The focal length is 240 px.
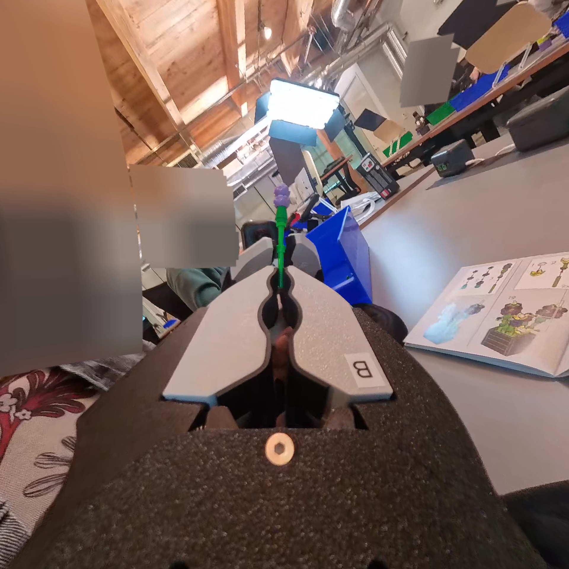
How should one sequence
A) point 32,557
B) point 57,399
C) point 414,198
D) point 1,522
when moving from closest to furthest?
point 32,557
point 1,522
point 57,399
point 414,198

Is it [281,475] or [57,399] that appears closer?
[281,475]

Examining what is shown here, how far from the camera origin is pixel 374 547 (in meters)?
0.038

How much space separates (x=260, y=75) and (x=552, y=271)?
229.63 inches

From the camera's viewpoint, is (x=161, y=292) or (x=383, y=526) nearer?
(x=383, y=526)

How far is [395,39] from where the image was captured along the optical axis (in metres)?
4.405

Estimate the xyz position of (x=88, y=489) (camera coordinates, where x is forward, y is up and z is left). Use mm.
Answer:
(47, -40, 39)

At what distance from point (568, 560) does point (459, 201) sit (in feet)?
1.542

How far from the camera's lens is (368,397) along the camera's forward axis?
6.4 centimetres

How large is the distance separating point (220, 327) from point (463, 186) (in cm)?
57.6

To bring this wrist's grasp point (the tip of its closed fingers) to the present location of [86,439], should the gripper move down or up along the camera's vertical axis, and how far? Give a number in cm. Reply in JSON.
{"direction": "down", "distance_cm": 4.4}

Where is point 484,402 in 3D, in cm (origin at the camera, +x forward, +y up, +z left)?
(14.7, -7.3, -12.3)

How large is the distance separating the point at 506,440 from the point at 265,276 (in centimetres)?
15.3

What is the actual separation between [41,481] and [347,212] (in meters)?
0.491

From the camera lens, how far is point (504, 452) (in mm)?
123

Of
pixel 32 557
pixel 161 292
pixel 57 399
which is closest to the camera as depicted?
pixel 32 557

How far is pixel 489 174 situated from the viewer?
1.413 feet

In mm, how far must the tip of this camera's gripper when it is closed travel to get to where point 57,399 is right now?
177

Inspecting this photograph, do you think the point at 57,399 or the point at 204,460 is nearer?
the point at 204,460

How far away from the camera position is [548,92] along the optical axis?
5.056 ft

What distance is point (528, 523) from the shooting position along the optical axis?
8.9 cm

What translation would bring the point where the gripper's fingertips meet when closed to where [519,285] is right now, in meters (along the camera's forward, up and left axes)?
(0.049, -0.009, -0.192)

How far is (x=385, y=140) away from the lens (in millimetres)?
2613

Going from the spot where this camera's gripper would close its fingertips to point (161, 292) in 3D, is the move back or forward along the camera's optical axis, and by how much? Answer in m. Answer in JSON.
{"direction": "forward", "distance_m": 0.931}

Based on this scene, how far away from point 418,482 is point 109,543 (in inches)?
2.14

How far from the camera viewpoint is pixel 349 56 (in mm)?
4288

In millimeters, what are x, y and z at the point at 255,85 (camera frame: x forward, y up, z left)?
(4560, 3806, 546)
